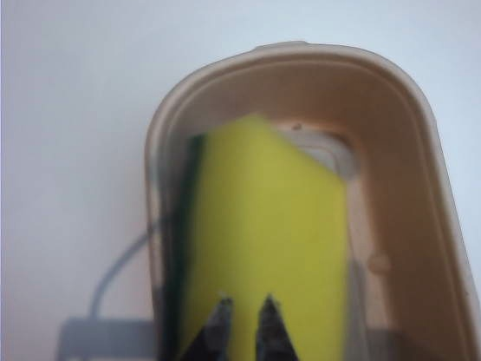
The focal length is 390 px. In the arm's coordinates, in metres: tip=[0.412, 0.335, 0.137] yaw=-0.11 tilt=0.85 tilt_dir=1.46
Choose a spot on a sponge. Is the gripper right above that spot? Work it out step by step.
Sponge: at (263, 232)
Spot straight below the gripper: (255, 296)
Gap right in the picture ≈ 0.002 m
Gap up in the picture ≈ 0.021 m
Picture right, in the arm's axes = (cos(yaw), sin(yaw)) = (cos(-0.11), sin(-0.11)) = (0.994, -0.110)
Picture up, in the arm's axes = (-sin(yaw), cos(yaw)) = (0.110, 0.994)
Move = gap right × picture right + gap up × picture up = 0.002 × (0.994, -0.110) + 0.021 × (0.110, 0.994) = (0.004, 0.021) m
Target = tip + move = (0.412, 0.335) + (0.004, 0.021) = (0.416, 0.356) m
Length of the move = √(0.004² + 0.021²) = 0.021 m
Lined up (within 0.02 m)? 0.021 ≥ 0.02, so no
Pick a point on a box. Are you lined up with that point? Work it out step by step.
Box: at (417, 170)
Spot straight below the gripper: (255, 296)
Gap right in the picture ≈ 0.062 m
Gap up in the picture ≈ 0.049 m
Picture right, in the arm's axes = (cos(yaw), sin(yaw)) = (cos(-0.11), sin(-0.11)) = (0.994, -0.110)
Picture up, in the arm's axes = (-sin(yaw), cos(yaw)) = (0.110, 0.994)
Move = gap right × picture right + gap up × picture up = 0.062 × (0.994, -0.110) + 0.049 × (0.110, 0.994) = (0.067, 0.042) m
Target = tip + move = (0.412, 0.335) + (0.067, 0.042) = (0.479, 0.377) m
Length of the move = √(0.067² + 0.042²) = 0.079 m
Lined up (within 0.02 m)? 0.079 ≥ 0.02, so no
